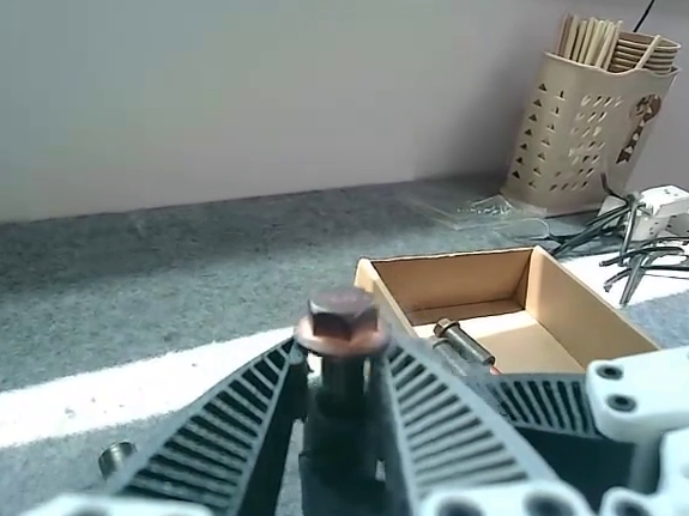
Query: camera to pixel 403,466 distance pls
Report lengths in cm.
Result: 8 cm
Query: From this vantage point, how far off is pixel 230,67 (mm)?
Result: 458 mm
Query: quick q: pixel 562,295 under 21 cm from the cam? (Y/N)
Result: N
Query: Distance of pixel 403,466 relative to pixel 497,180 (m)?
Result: 0.63 m
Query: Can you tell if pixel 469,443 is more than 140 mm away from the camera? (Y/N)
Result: N
